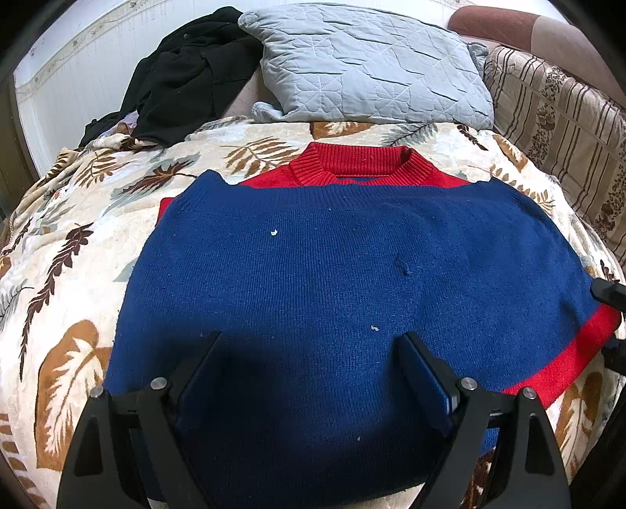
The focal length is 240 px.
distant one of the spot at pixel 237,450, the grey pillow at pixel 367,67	the grey pillow at pixel 367,67
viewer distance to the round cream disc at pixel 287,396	no round cream disc in this image
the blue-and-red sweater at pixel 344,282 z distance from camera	4.8 inches
